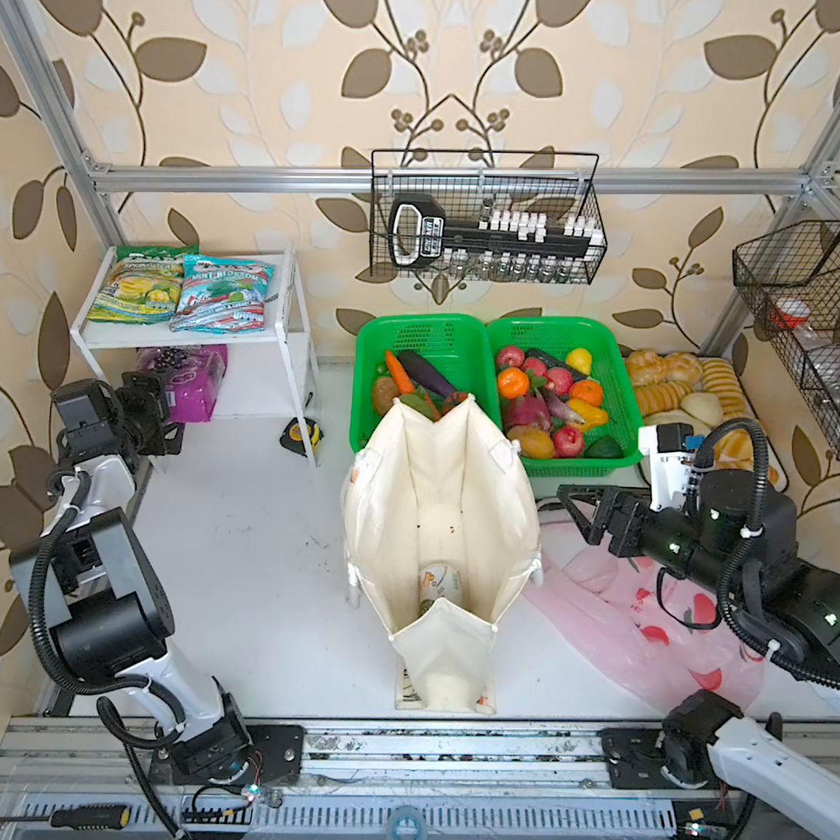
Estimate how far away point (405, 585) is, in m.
0.857
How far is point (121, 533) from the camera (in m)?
0.490
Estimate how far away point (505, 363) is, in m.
1.161
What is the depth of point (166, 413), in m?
0.827
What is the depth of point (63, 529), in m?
0.498
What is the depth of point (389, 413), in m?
0.767
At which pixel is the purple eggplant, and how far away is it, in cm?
(418, 366), 116.0 cm
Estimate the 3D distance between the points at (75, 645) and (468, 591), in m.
0.561
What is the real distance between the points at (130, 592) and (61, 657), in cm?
7.0
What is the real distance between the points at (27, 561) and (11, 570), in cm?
1.3
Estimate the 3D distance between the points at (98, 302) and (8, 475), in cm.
27.2
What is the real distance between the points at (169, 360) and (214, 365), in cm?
7.0
